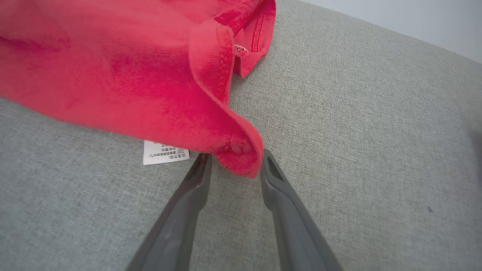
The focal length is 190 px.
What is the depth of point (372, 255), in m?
0.10
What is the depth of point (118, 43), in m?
0.10
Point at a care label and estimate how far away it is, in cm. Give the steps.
Pixel: (165, 152)
Edge pixels: (143, 153), (189, 153)
Apparent span = 189 - 143 = 46 px
Real span ≈ 2.6 cm
Distance from the camera = focal length · real span / apparent span = 190 · 2.6 / 46 = 10.7 cm
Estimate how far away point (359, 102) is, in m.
0.14
